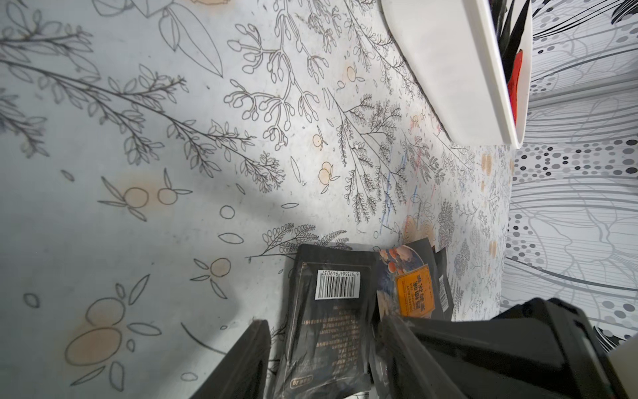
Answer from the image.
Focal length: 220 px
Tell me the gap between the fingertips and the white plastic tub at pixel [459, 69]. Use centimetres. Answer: Around 20.1 cm.
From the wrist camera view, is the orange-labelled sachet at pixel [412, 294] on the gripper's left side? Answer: No.
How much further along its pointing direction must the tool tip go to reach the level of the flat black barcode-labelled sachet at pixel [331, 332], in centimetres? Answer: Around 2.6 cm.
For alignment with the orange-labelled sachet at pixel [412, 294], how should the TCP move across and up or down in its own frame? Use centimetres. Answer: Right by 7.3 cm and down by 5.7 cm.
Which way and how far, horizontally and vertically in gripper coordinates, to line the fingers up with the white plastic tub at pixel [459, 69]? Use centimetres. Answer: Right by 10.8 cm and up by 9.5 cm.
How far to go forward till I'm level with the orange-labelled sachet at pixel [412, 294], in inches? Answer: Around 2.7 in.
